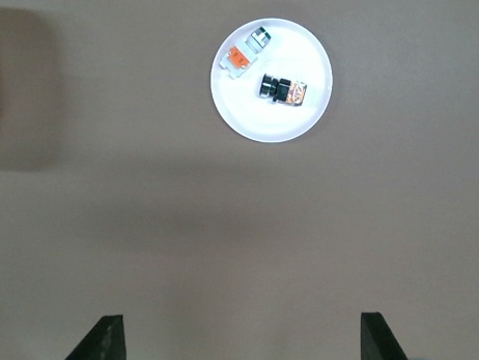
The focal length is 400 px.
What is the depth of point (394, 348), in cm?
12.1
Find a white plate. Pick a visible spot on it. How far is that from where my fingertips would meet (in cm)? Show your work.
Where the fingertips would meet: pixel (242, 321), depth ~ 16.4 cm
White plate: pixel (294, 56), depth ~ 61.1 cm
Forward = object depth - fingertip depth = 61.1 - 16.4 = 44.7 cm
Right of the fingertips ~ 5.0 cm
Down from the fingertips ~ -24.0 cm
Total distance = sqrt(forward**2 + right**2 + down**2) = sqrt(44.7**2 + 5.0**2 + (-24.0)**2) = 51.0 cm
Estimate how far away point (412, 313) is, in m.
0.681
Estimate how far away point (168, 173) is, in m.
0.656
